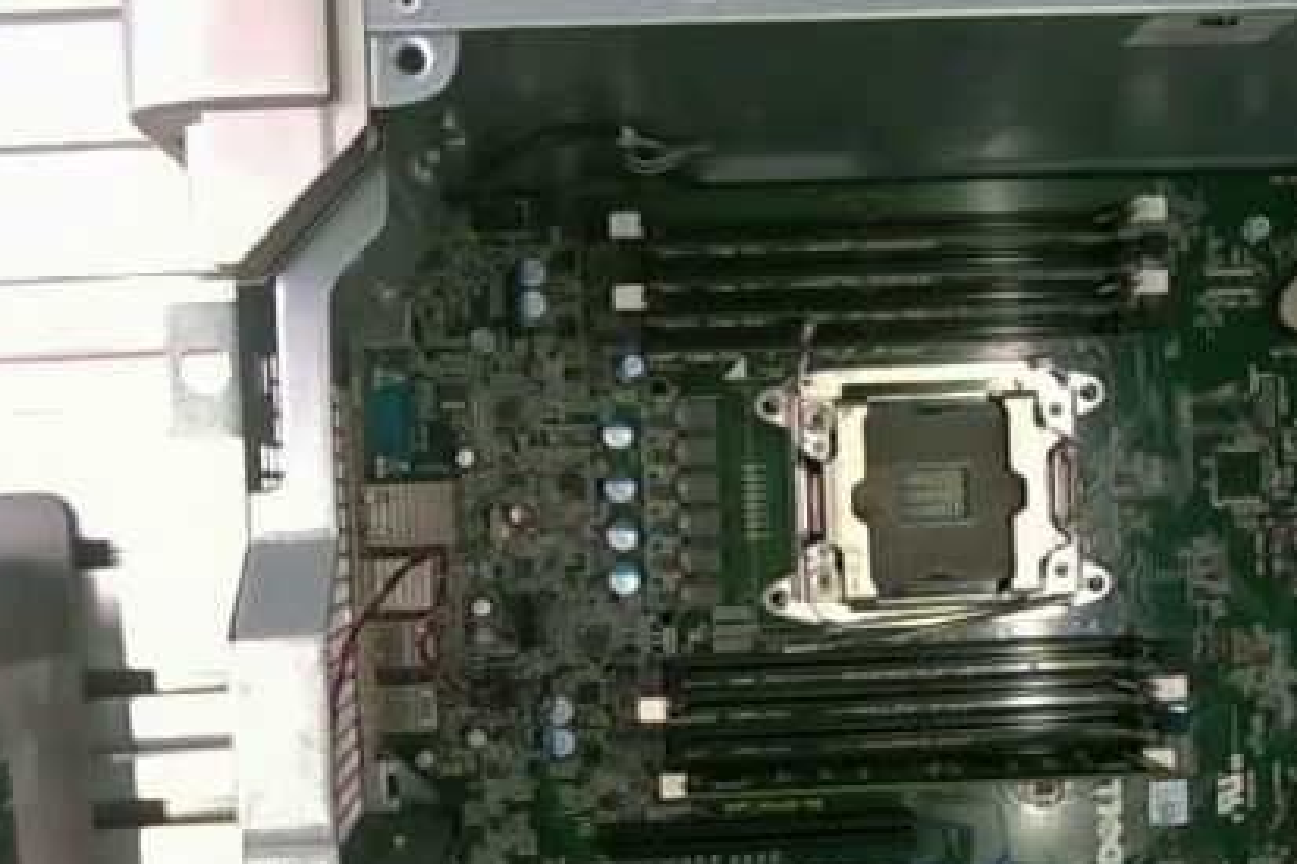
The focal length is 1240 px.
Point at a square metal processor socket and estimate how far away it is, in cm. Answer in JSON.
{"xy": [934, 482], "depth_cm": 35.7}
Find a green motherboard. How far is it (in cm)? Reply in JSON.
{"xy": [1078, 796], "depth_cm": 36.4}
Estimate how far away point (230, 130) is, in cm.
20.6
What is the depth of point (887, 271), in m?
0.356
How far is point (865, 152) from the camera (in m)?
0.335
